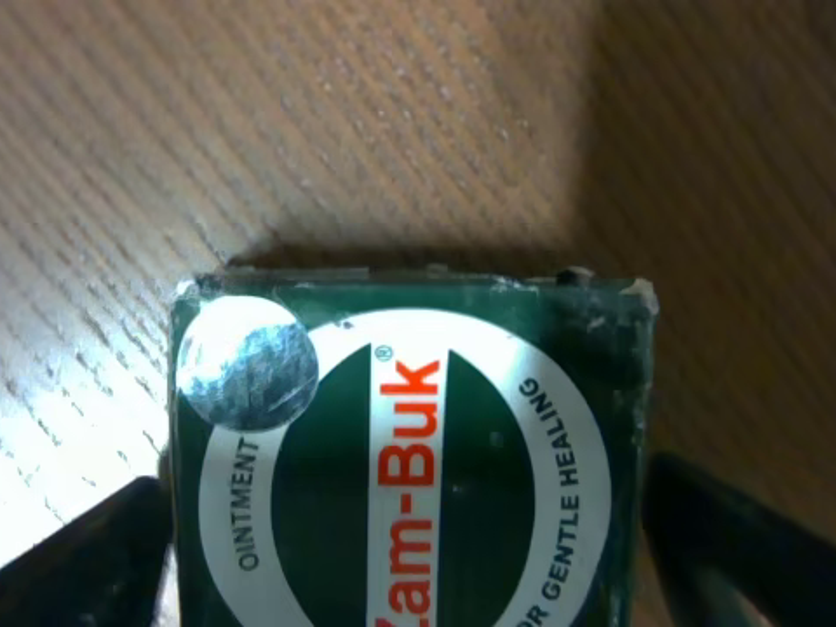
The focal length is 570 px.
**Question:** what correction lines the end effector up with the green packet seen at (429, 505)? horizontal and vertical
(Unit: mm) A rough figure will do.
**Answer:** right: 6; up: 18

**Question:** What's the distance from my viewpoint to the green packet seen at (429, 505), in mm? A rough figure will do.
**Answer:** 72

